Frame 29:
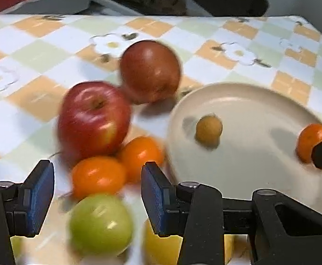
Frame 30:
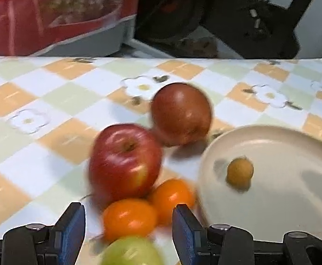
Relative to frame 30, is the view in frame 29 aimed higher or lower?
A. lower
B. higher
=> A
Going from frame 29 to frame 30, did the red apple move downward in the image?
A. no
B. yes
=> B
